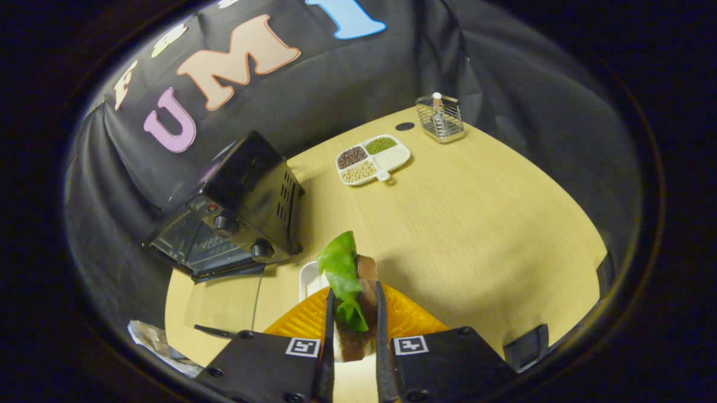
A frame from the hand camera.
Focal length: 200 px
Looking at pixel <227, 99> and pixel <250, 190>, what sits nearer the lens is pixel <250, 190>.
The range from the camera to pixel <472, 89> is 565 mm.
The depth of pixel <314, 186> minus the depth of pixel <280, 272> comes out to 144 mm.
The camera sees pixel <355, 120> at a depth of 620 mm.
Measured in 3D, the distance from pixel <264, 91> to pixel <314, 186> is 416 mm.
The real-world distance between pixel <472, 89> and pixel <250, 190> is approximately 853 mm.
